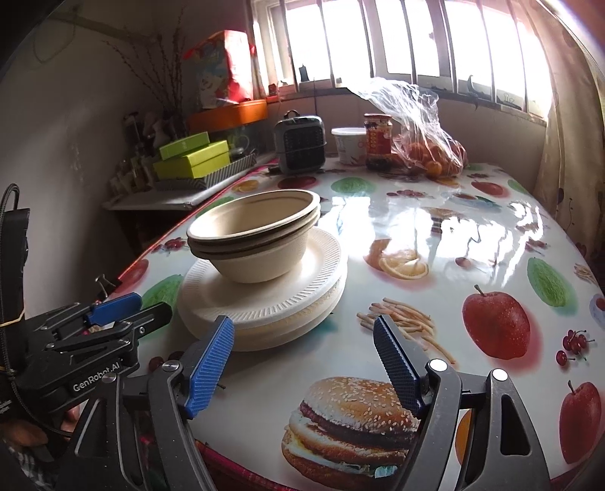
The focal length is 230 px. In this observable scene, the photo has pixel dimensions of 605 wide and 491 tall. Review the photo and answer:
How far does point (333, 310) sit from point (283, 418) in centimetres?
10.2

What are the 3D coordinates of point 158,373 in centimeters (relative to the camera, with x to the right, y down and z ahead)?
(-5.1, 4.2, 6.4)

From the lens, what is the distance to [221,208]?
0.254m

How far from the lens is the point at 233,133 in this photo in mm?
683

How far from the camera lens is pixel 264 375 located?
0.517 ft

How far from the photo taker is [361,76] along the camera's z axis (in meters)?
0.587

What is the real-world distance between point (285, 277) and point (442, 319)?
0.147 m

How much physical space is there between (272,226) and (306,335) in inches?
3.61

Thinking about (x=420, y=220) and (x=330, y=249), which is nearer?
(x=330, y=249)

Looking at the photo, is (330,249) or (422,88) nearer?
(330,249)

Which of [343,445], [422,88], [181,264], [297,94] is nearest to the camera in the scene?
[343,445]

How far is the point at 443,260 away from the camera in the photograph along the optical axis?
22.9 centimetres

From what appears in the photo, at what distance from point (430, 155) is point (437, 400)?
1.716 feet

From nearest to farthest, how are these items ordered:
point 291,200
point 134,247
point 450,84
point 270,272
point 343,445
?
point 343,445 < point 270,272 < point 291,200 < point 450,84 < point 134,247

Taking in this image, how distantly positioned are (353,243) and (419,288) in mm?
100

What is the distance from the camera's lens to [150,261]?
12.35 inches

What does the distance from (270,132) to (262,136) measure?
4.0cm

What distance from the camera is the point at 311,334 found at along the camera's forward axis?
184 mm

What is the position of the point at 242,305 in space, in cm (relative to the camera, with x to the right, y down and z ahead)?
(-5.0, 4.1, 19.1)

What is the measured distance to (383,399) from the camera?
0.129m

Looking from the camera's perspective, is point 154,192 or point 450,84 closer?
point 450,84

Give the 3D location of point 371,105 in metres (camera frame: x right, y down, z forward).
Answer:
(0.231, -0.500, 0.625)

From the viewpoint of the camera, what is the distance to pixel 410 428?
0.355ft
